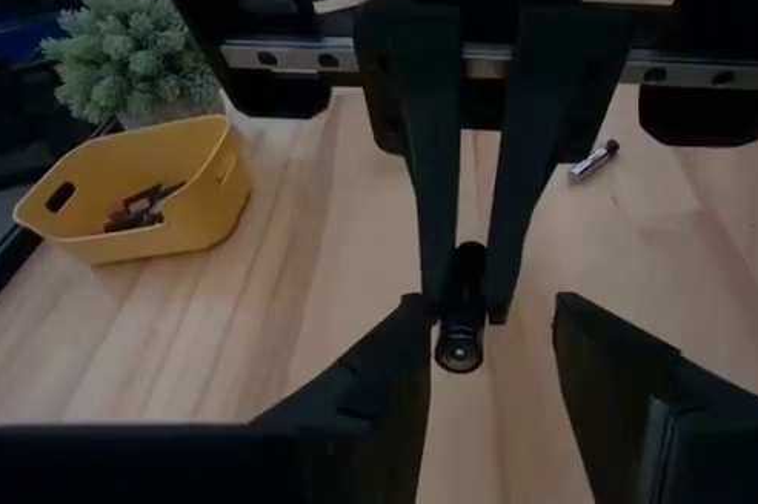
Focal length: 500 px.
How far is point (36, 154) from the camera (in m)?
2.322
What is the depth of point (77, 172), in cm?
40.6
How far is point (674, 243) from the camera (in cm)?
28.0
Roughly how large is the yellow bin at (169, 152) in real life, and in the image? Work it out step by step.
Physical size ~ 16.4 cm
Opposite edges: (16, 219), (245, 173)
Size in the image = sqrt((245 - 16)**2 + (219 - 173)**2) = 234 px
